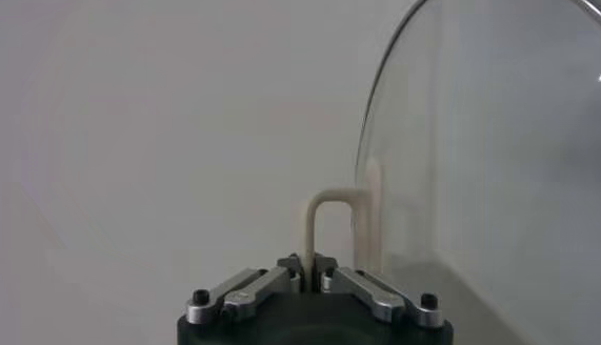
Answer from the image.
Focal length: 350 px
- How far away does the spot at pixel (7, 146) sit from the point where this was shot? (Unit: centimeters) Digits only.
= 55.5
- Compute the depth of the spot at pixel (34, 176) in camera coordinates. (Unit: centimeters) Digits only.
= 56.0
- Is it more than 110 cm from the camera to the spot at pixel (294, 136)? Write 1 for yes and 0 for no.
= 0
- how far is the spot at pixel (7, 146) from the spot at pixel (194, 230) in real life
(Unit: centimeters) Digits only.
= 33.7
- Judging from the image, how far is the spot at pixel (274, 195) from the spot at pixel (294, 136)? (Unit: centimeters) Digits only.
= 10.2
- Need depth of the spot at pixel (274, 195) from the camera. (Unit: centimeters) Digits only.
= 57.1
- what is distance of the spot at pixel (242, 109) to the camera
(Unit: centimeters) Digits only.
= 55.4
